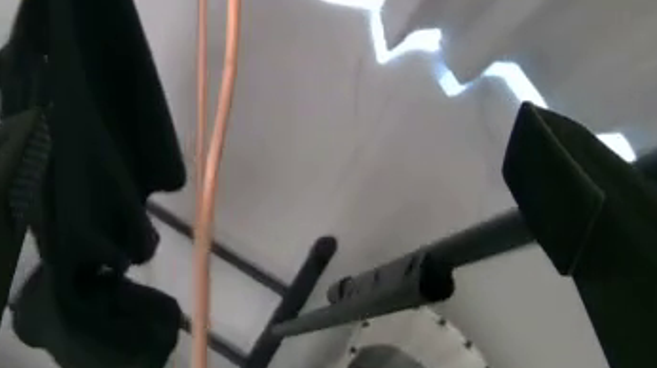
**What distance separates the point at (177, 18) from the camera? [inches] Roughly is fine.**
49in.

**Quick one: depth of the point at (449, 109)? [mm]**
1344mm.

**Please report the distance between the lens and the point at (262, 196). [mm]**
1198mm.

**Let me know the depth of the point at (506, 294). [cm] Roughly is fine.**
128cm.

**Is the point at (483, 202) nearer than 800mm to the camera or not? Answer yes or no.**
No.

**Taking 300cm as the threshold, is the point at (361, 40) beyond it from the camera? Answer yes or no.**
No.

